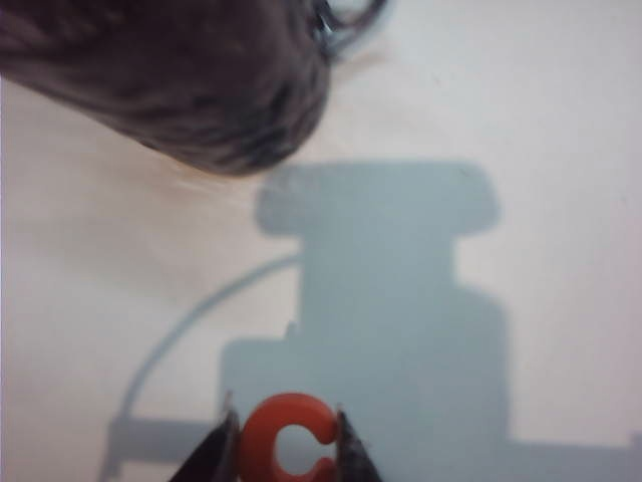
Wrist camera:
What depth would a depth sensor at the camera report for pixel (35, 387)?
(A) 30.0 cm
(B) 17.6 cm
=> (B) 17.6 cm
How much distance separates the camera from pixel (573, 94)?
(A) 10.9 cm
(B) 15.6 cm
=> (B) 15.6 cm
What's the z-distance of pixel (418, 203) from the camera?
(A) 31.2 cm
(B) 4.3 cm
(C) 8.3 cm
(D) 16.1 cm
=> (D) 16.1 cm
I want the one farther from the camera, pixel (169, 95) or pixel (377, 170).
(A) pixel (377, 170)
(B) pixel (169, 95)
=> (A) pixel (377, 170)
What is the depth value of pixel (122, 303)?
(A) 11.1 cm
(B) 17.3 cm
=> (B) 17.3 cm
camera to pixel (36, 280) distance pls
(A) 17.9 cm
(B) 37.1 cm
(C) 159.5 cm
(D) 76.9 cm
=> (A) 17.9 cm
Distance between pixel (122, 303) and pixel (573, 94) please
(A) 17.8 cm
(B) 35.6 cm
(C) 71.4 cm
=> (A) 17.8 cm
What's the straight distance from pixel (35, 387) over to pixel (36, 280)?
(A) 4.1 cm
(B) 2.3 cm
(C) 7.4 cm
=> (A) 4.1 cm
